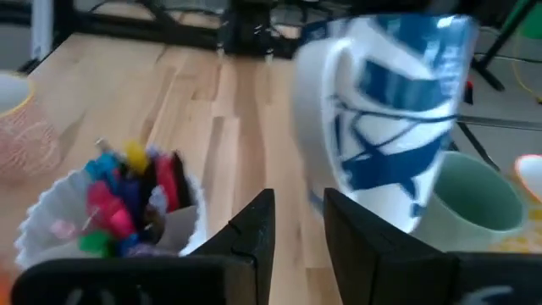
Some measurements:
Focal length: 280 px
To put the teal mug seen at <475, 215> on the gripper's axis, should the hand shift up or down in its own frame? down
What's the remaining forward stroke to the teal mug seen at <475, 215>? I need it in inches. 5.3 inches
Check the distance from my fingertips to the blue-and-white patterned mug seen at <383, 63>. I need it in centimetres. 6.4 centimetres
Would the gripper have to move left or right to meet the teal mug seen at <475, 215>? right
